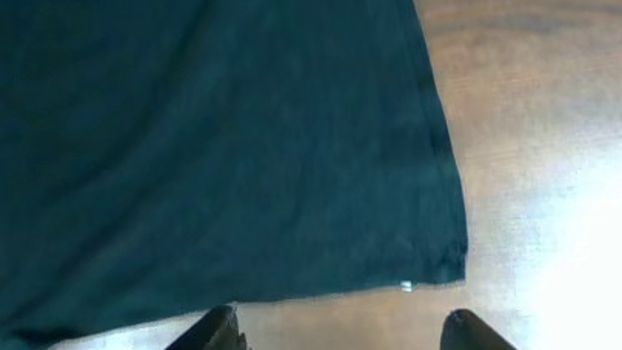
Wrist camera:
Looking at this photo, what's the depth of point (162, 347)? roughly 41.6 centimetres
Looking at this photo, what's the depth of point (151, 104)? roughly 35.8 centimetres
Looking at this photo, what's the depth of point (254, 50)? roughly 33.4 centimetres
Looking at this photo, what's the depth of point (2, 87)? roughly 37.7 centimetres
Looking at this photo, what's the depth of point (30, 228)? roughly 40.7 centimetres
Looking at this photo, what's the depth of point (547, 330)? roughly 35.1 centimetres
